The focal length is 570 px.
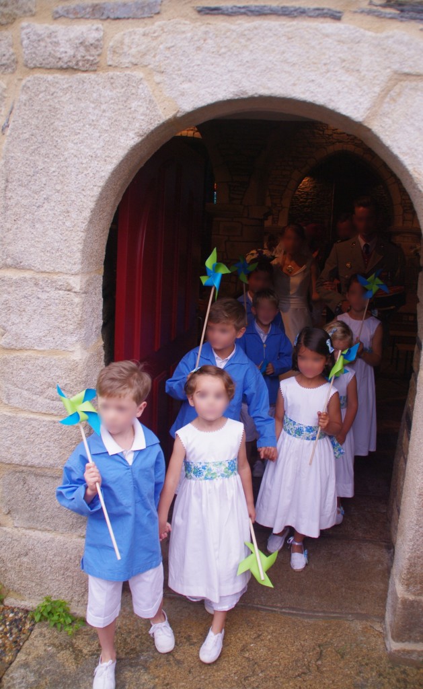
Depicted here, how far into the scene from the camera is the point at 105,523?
244 cm

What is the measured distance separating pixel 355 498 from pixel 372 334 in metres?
1.21

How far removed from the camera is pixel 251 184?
9.12 meters

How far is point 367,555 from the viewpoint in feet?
11.3

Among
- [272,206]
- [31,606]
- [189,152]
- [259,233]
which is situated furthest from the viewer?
[272,206]

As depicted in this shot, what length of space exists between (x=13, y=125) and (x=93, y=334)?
3.30ft

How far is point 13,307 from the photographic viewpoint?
8.79ft

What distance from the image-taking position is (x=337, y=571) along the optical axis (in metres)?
3.32

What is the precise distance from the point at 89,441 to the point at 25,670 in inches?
44.3

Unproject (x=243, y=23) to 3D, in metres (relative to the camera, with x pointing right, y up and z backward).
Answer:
(0.13, 1.33, -2.36)

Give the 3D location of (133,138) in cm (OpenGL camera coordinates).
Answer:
(-34, 89, -246)

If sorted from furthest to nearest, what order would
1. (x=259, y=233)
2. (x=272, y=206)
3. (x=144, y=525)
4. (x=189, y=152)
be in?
(x=272, y=206), (x=259, y=233), (x=189, y=152), (x=144, y=525)

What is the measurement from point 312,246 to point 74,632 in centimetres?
464

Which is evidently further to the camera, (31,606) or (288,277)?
(288,277)

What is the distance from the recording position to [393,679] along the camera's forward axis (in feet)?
8.52

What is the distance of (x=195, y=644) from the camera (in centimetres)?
279

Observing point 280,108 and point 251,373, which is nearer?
point 280,108

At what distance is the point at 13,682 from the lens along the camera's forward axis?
8.32 feet

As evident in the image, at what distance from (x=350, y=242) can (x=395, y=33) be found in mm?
2583

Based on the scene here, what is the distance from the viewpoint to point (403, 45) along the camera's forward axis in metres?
2.31

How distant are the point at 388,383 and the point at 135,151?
6.29m

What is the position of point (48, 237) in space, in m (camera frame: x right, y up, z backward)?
(-0.74, 0.49, -2.59)
